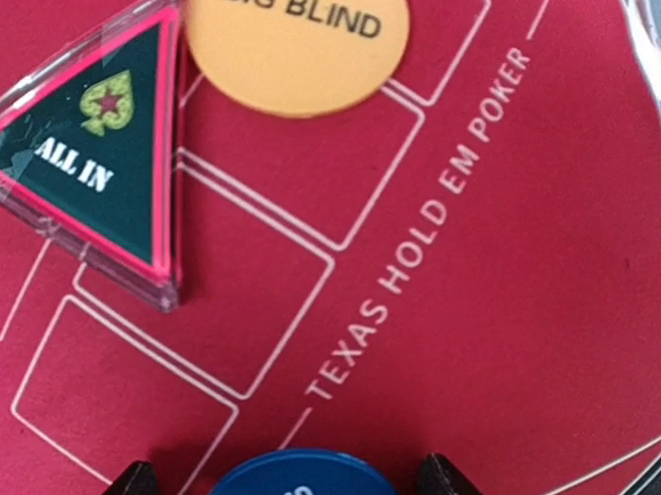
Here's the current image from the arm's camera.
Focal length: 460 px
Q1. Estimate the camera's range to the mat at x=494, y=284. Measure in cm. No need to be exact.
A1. 10 centimetres

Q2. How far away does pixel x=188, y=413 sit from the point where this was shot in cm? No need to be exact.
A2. 9 centimetres

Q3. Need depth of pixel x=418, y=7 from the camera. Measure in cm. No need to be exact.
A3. 10 centimetres

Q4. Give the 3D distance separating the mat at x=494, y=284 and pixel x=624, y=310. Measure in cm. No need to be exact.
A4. 4 centimetres

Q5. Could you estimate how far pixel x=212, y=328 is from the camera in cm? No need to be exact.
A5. 9 centimetres

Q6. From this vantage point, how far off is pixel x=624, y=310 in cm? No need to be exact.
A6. 10 centimetres

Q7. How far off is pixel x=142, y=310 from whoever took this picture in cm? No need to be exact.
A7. 9 centimetres

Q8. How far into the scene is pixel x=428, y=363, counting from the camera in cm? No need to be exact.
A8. 10 centimetres

